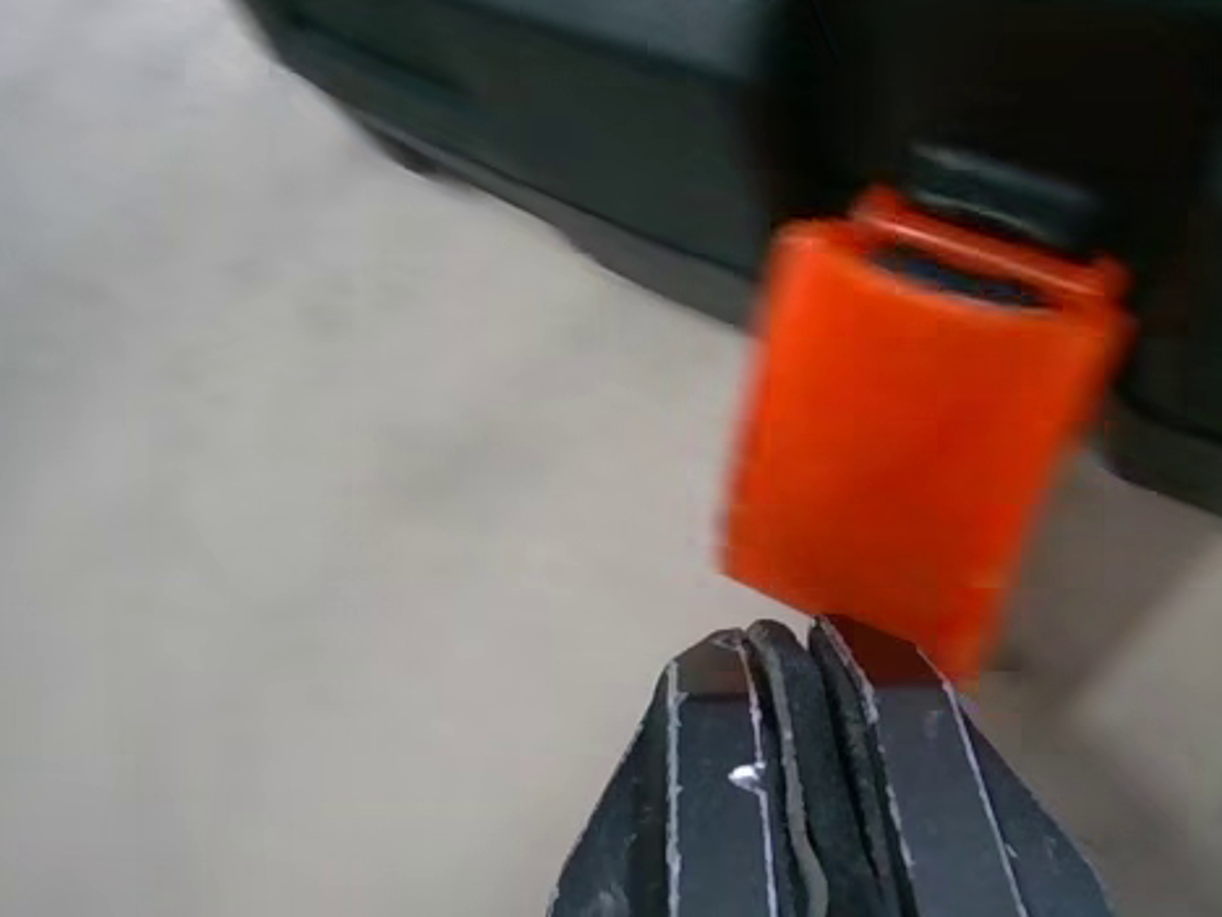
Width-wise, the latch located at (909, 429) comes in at 2.6 centimetres.
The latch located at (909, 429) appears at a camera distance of 8.2 centimetres.
